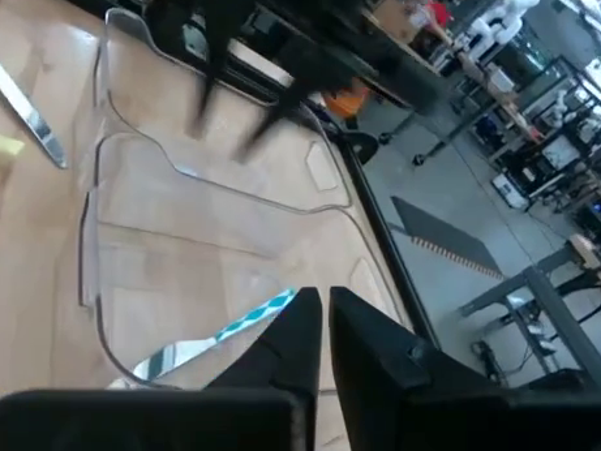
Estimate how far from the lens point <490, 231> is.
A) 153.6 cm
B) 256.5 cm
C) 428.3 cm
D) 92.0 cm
C

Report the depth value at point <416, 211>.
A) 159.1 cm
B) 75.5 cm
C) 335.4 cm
C

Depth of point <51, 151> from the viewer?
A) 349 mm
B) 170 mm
A

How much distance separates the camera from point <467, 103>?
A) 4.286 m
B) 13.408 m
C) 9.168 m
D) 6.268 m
A

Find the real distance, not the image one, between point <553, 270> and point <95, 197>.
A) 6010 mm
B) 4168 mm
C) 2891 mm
C

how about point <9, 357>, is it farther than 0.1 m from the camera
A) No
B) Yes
B

